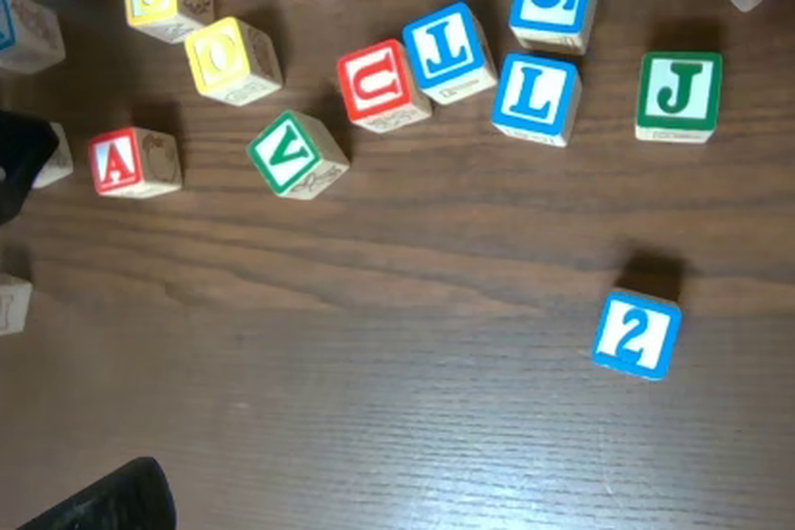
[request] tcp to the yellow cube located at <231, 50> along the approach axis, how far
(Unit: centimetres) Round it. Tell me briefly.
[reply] About 23cm along the axis.
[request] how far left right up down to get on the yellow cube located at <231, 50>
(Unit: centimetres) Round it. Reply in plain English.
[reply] 11cm left and 4cm up to line up with the yellow cube located at <231, 50>.
